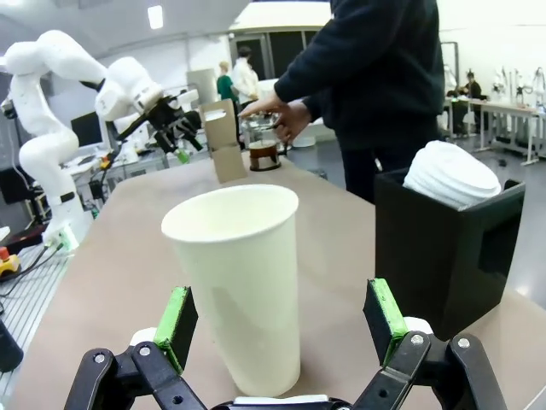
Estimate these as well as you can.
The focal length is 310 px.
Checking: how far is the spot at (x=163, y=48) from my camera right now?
Its depth is about 572.2 centimetres.
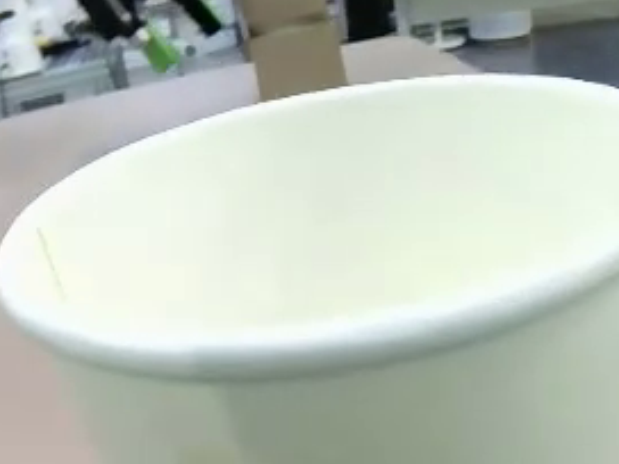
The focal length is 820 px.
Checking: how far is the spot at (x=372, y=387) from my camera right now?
Its depth is about 6.9 centimetres.
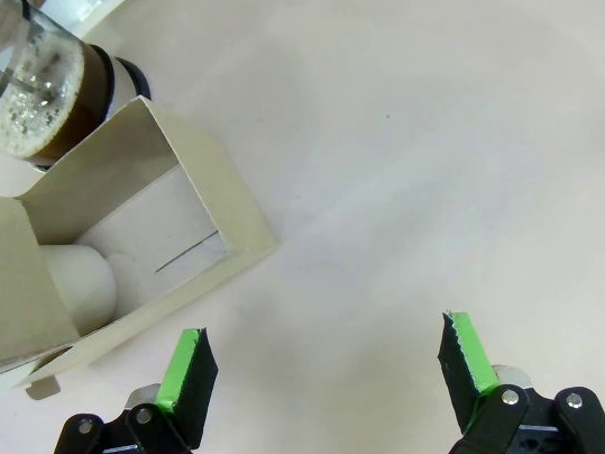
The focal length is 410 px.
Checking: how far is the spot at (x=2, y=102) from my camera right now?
Its depth is about 15.4 centimetres.
